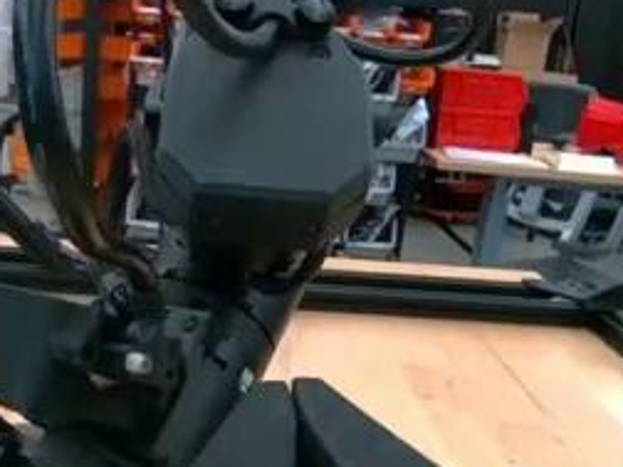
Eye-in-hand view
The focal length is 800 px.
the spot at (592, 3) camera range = 3.784 m
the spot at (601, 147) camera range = 2.532 m
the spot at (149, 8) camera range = 2.132 m
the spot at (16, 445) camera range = 0.263 m
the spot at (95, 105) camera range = 2.202 m
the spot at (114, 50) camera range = 2.184 m
